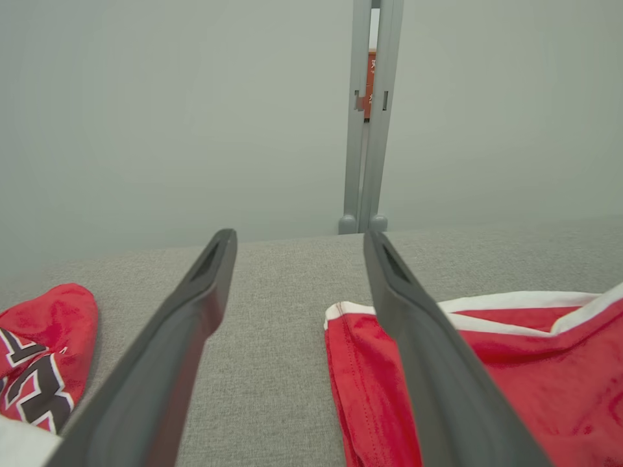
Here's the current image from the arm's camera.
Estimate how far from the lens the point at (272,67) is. around 21.2 in
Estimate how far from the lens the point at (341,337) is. around 9.2 in
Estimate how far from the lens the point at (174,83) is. around 20.8 in
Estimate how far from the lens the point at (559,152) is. around 27.1 in
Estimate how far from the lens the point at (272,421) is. around 7.8 in
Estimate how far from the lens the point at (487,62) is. around 22.6 in
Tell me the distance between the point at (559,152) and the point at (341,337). around 28.5 in
